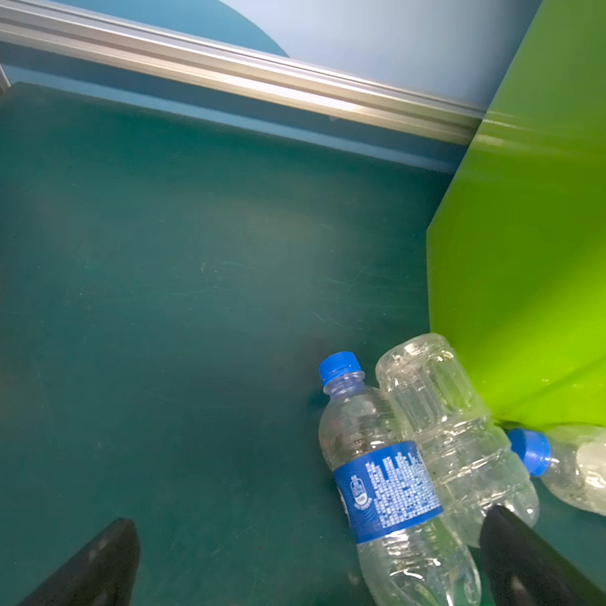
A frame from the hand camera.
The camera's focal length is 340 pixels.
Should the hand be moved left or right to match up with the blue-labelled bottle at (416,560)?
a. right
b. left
a.
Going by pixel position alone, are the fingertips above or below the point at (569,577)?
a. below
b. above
b.
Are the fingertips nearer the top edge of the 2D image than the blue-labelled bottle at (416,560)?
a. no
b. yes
b.
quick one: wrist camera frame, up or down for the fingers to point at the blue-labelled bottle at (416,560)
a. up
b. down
b.
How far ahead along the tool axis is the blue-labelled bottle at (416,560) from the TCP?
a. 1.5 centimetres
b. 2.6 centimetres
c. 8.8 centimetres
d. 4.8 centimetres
d.
